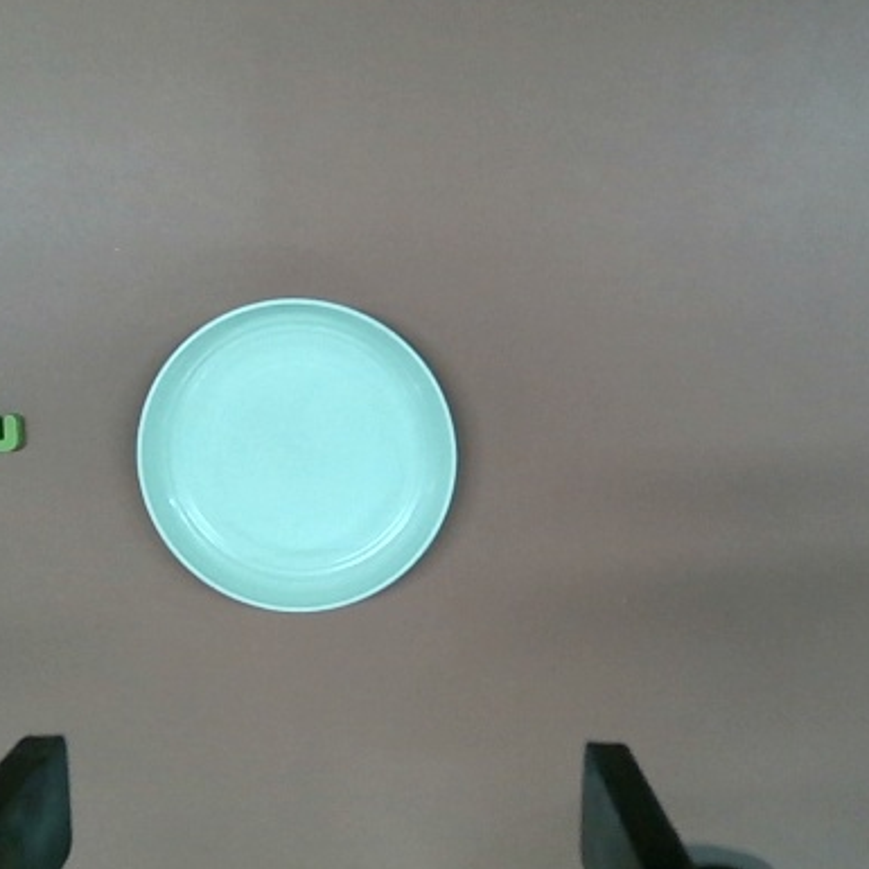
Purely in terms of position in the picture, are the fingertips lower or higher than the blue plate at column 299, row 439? Lower.
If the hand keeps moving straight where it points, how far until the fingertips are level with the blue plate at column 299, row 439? 405mm.
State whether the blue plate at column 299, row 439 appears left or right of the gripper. Left.
